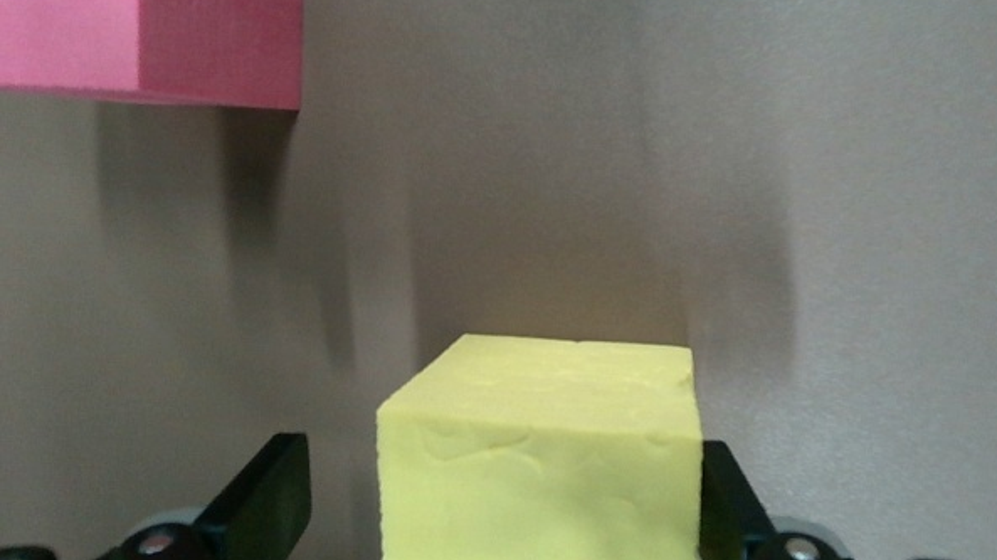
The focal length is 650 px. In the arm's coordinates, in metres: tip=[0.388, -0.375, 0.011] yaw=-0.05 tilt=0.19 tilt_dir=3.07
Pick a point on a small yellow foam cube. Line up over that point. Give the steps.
Small yellow foam cube: at (538, 483)
Going straight down, the gripper lands at: (502, 473)
Gap right in the image ≈ 0.017 m
Gap up in the image ≈ 0.018 m
Image right, in the arm's axes = (cos(yaw), sin(yaw)) = (cos(-0.05), sin(-0.05)) = (0.999, -0.050)
Image up, in the arm's axes = (-sin(yaw), cos(yaw)) = (0.050, 0.999)
Move = gap right × image right + gap up × image up = 0.017 × (0.999, -0.050) + 0.018 × (0.050, 0.999) = (0.018, 0.017) m
Target = tip + move = (0.388, -0.375) + (0.018, 0.017) = (0.406, -0.358) m
Distance to move = √(0.018² + 0.017²) = 0.025 m
Lined up before moving (within 0.02 m)? 0.025 ≥ 0.02, so no
